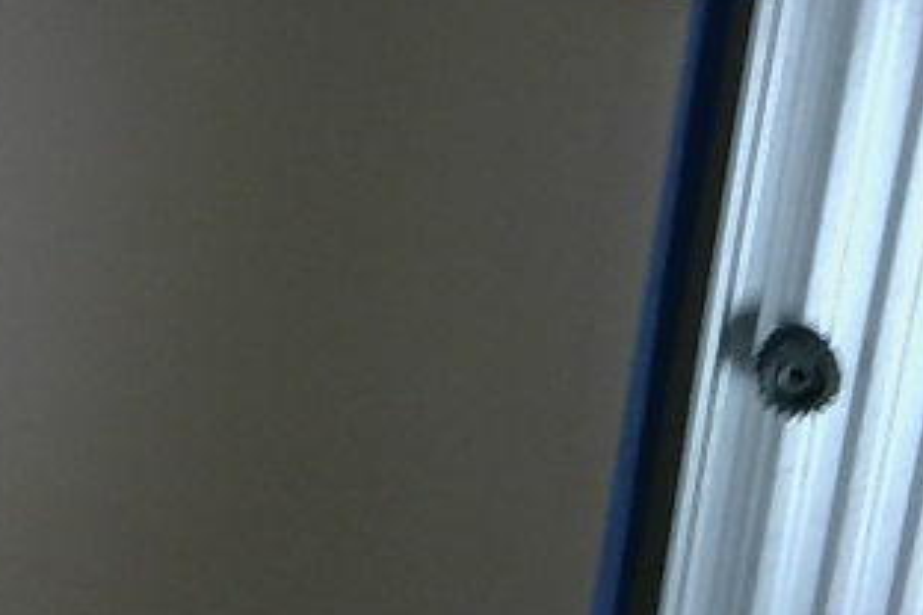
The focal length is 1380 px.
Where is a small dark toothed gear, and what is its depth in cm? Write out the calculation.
Position in the image: (797, 371)
Opposite edges: (797, 326), (797, 415)
Size in the image = 415 - 326 = 89 px
Actual size ≈ 2.3 cm
Distance from the camera = focal length * actual size / size in the image = 1380 * 2.3 / 89 = 35.7 cm
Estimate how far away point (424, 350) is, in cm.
33.4
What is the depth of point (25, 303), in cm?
32.8
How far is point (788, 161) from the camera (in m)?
0.319
